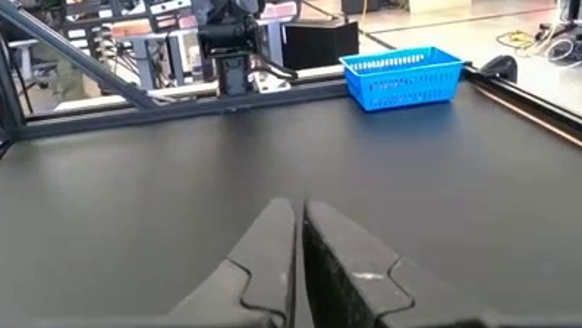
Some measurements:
Does the surface at (560, 46) fall at a range of less than 500 cm from the camera?
Answer:
Yep.
What is the distance between the camera and the surface at (491, 292)?
Answer:
33.7 cm.
Need depth of the surface at (150, 290) from the camera.
Answer:
36.1 cm.
Roughly how much farther back than the surface at (553, 153) is the surface at (477, 94)?
Answer:
18.6 cm.
Guess how far the surface at (376, 57) is from the lens.
Answer:
74.5 cm.
What's the distance from my viewpoint to the surface at (41, 273)?
Answer:
39.1 cm.
